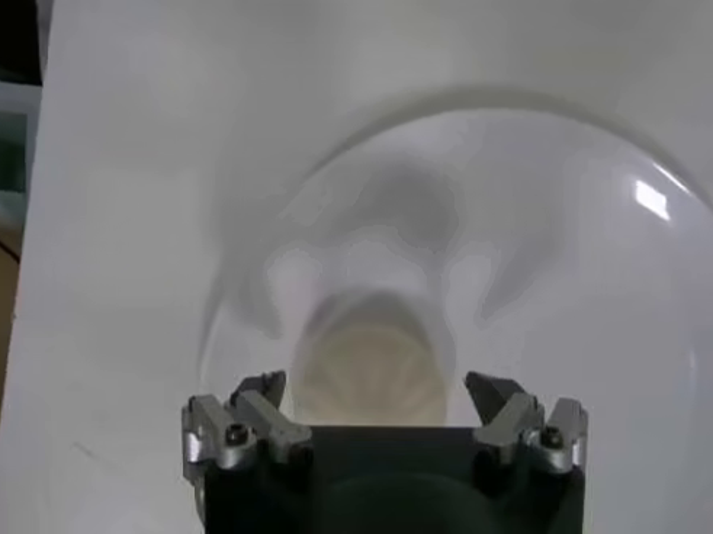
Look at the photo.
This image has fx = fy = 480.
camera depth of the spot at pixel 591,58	27.7 centimetres
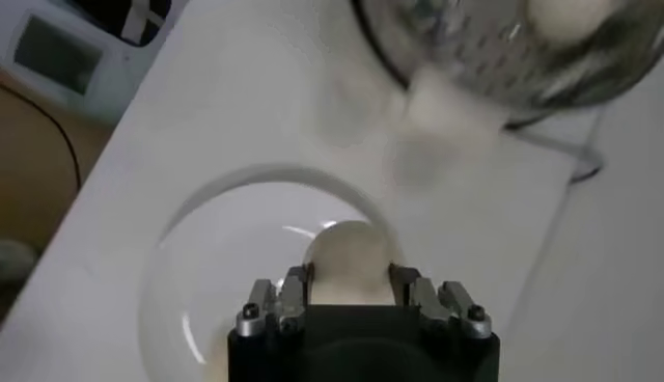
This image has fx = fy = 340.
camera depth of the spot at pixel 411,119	37.9 centimetres
